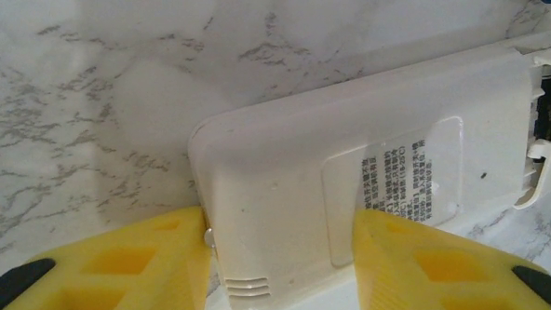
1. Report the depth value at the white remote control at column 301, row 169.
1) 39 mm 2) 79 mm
2
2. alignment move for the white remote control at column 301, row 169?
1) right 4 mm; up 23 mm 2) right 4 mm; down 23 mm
1
